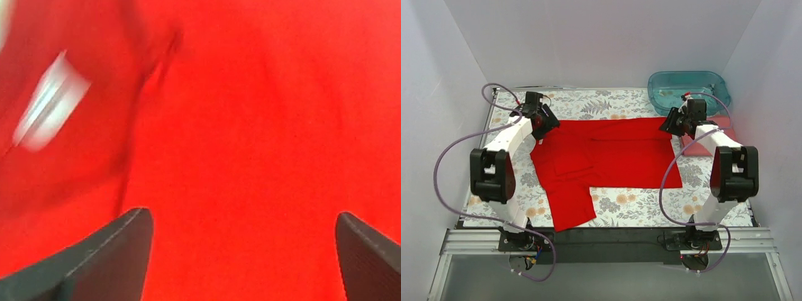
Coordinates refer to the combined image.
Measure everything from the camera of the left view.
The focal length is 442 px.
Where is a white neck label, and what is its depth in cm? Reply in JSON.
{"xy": [51, 102], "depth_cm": 18.2}
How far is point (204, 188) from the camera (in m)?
0.24
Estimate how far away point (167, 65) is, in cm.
20.8
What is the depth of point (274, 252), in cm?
26.4
